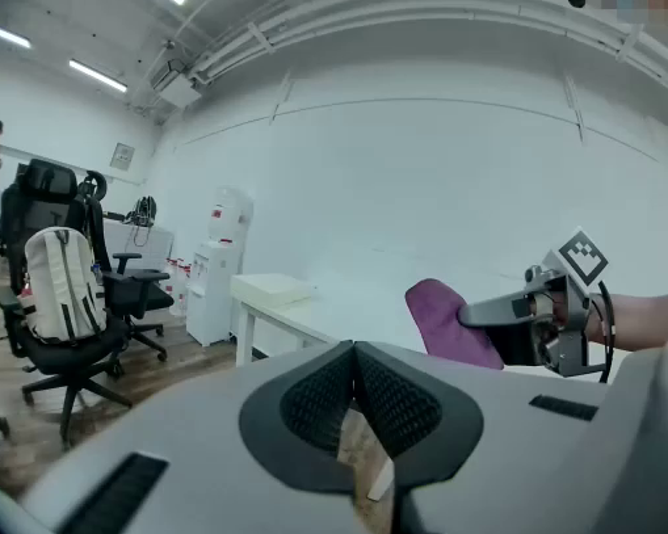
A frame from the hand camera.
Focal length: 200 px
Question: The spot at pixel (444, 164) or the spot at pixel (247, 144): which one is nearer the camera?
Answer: the spot at pixel (444, 164)

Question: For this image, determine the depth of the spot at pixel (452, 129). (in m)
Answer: 0.938 m

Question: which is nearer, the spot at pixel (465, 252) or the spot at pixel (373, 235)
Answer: the spot at pixel (465, 252)

